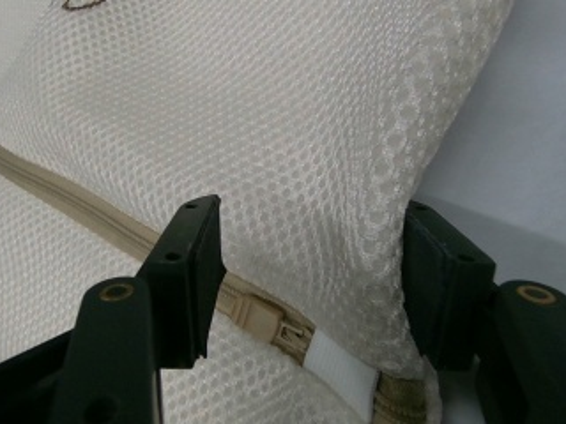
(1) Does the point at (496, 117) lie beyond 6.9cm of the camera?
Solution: yes
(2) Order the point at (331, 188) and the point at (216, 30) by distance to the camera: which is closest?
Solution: point at (331, 188)
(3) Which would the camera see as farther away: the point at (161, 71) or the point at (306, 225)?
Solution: point at (161, 71)
